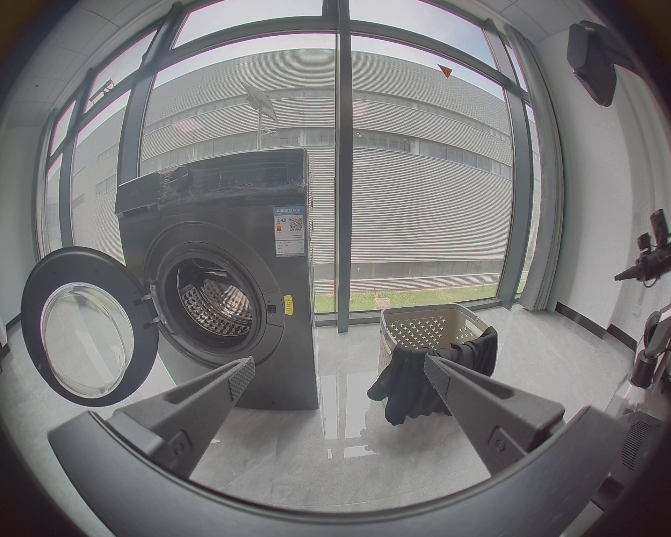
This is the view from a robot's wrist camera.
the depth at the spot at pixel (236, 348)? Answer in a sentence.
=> In this image, the depth of the spot at pixel (236, 348) is roughly 0.470 m.
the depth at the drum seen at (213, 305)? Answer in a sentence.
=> In this image, the depth of the drum seen at (213, 305) is roughly 0.590 m.
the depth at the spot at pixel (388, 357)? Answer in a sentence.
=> In this image, the depth of the spot at pixel (388, 357) is roughly 0.538 m.
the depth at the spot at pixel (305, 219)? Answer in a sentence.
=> In this image, the depth of the spot at pixel (305, 219) is roughly 0.379 m.
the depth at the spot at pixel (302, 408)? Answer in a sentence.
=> In this image, the depth of the spot at pixel (302, 408) is roughly 0.567 m.
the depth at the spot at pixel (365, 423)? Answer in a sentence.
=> In this image, the depth of the spot at pixel (365, 423) is roughly 0.530 m.
